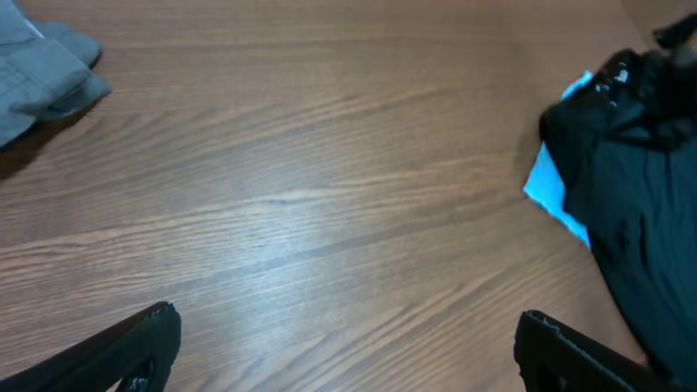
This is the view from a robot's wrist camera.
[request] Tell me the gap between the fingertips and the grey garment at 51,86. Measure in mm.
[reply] 358
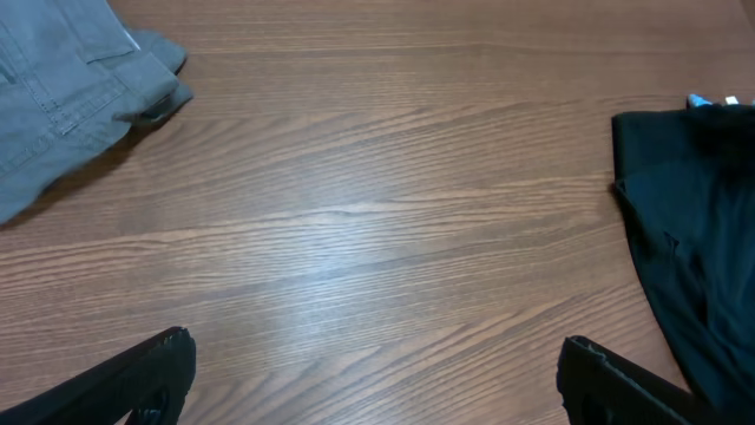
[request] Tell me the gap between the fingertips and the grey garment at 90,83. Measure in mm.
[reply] 379
